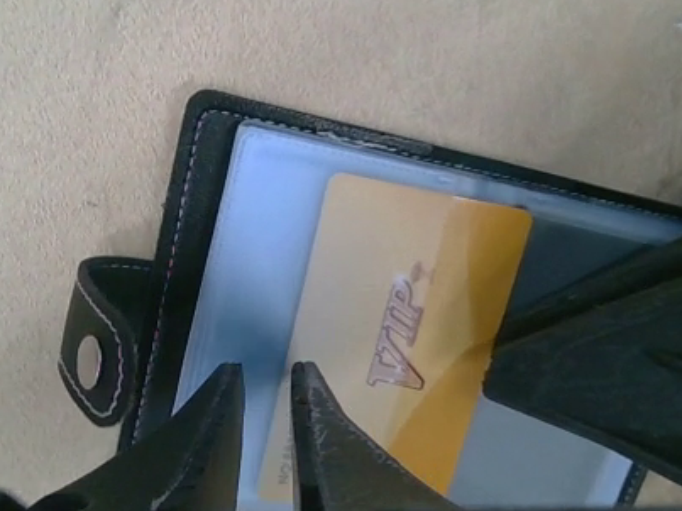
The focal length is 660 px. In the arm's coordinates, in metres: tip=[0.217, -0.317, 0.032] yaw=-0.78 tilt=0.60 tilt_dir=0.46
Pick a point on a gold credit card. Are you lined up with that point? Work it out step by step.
Gold credit card: at (413, 268)
Going straight down, the gripper lands at: (257, 355)
Gap right in the picture ≈ 0.038 m
Gap up in the picture ≈ 0.021 m
Picture right, in the arm's axes = (cos(yaw), sin(yaw)) = (cos(-0.78), sin(-0.78)) = (0.711, -0.703)
Picture up, in the arm's axes = (-sin(yaw), cos(yaw)) = (0.703, 0.711)
Move = gap right × picture right + gap up × picture up = 0.038 × (0.711, -0.703) + 0.021 × (0.703, 0.711) = (0.042, -0.012) m
Goal = tip + move = (0.217, -0.317) + (0.042, -0.012) = (0.259, -0.329) m
Length of the move = √(0.042² + (-0.012)²) = 0.044 m
Lined up (within 0.02 m)? 0.044 ≥ 0.02, so no
